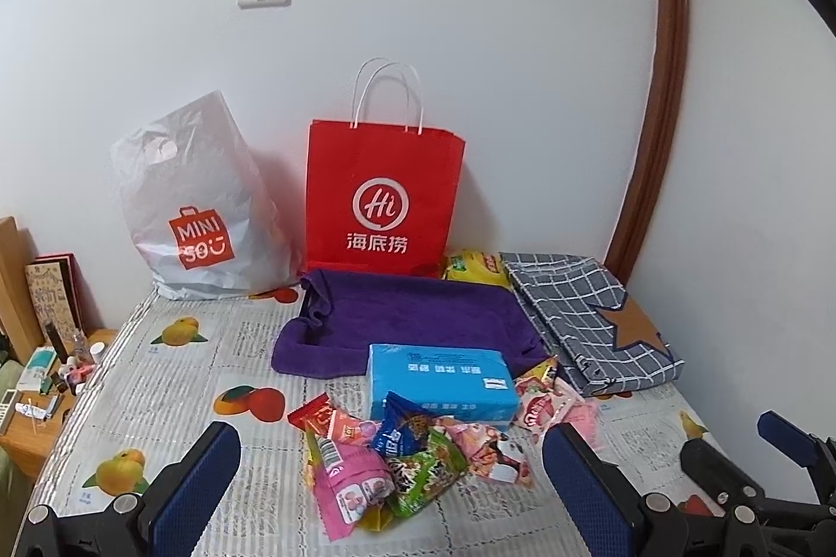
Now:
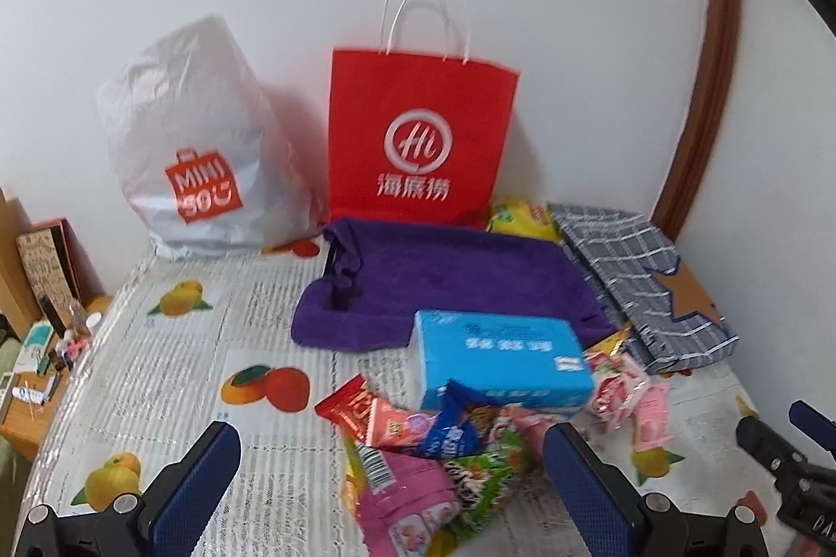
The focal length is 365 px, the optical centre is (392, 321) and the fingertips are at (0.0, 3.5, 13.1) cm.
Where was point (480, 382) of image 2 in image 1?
[416, 397]
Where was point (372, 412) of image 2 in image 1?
[332, 420]
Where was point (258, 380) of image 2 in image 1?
[243, 397]
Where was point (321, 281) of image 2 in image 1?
[297, 320]
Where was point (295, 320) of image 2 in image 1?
[275, 352]
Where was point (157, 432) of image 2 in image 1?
[160, 434]
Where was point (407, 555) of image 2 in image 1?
[355, 529]
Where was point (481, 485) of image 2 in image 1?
[413, 473]
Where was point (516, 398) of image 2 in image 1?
[448, 411]
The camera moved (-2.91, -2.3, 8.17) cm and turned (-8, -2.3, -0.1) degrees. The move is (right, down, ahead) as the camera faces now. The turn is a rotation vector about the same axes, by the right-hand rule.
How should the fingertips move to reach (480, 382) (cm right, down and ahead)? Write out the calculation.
In image 1: (416, 397)
Lens distortion: small
With the camera's turn undone = (416, 397) rotated by (8, 2.3, 0.1) degrees = (430, 345)
Shift in x = 430 − 480 = -50 px
Pixels from centre = 430 − 392 = 38 px
Depth = (focal length × move right − pixels from centre × move ahead) ÷ shift = (365 × (-2.91) − 38 × 8.17) ÷ (-50) = (-1062.15 − 310.46) ÷ (-50) = -1372.61 ÷ (-50) = 27.5 cm
Right of the camera ≈ 6.8 cm
Down from the camera ≈ 4.7 cm
From the fingertips = (right, down, depth) − fingertips = (6.8, 4.7, 27.5) − (0.0, 3.5, 13.1) = (6.8, 1.2, 14.4) cm
If I closed now, would that point be between the fingertips? no
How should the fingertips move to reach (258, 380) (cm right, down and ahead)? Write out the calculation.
In image 1: (243, 397)
Lens distortion: too large to triangulate
Depth ≈ 31.4 cm
Right of the camera ≈ -12.2 cm
Down from the camera ≈ 5.4 cm
From the fingertips = (right, down, depth) − fingertips = (-12.2, 5.4, 31.4) − (0.0, 3.5, 13.1) = (-12.2, 1.9, 18.3) cm
If I closed now, would that point be between the fingertips? no
